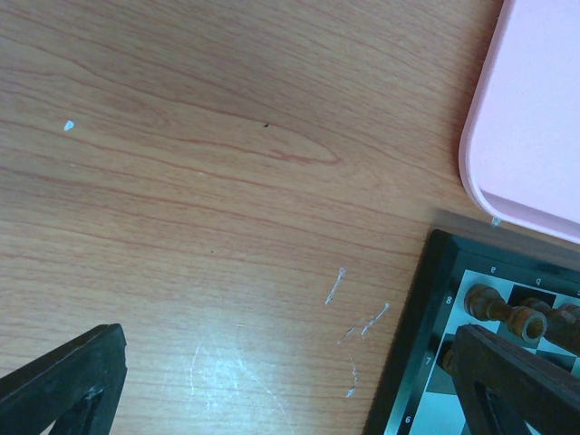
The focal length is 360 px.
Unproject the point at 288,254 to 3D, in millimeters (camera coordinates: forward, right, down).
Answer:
(160, 1, 16)

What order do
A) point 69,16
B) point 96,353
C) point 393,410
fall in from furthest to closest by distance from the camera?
point 393,410 > point 69,16 > point 96,353

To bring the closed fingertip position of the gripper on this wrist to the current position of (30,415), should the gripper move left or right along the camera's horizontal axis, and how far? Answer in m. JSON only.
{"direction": "left", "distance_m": 0.046}

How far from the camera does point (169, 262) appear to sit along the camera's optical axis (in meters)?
0.15

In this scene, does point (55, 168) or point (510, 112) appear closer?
point (55, 168)

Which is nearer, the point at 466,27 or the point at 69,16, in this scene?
the point at 69,16

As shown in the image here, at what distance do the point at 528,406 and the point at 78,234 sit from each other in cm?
14.6

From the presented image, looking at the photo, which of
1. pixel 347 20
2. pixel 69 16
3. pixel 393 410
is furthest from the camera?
pixel 393 410

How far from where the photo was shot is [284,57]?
14.6cm

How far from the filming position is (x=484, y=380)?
0.08 m

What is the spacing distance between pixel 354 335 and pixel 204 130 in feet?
0.39

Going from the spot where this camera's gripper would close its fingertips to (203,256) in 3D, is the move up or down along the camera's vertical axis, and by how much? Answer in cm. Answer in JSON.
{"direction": "up", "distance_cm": 1.9}

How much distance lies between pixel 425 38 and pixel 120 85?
0.438 ft

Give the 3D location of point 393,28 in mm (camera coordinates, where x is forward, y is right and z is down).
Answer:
(157, 48, -85)

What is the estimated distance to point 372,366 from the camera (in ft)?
0.60

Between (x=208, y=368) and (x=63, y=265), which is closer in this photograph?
(x=63, y=265)

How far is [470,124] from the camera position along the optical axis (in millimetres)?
164

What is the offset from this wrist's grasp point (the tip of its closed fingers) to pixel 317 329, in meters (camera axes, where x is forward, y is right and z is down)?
(0.075, 0.014, 0.018)

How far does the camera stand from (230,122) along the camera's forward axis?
0.473 feet

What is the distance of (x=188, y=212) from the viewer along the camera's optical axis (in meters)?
0.14

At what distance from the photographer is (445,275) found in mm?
168

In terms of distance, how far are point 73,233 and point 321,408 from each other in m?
0.14

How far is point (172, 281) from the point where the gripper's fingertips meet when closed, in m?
0.07

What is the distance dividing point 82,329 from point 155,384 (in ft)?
0.13

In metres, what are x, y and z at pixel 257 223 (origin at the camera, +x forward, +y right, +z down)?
(0.154, -0.012, 0.002)

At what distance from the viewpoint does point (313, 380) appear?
0.17 metres

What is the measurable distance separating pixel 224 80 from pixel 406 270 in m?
0.12
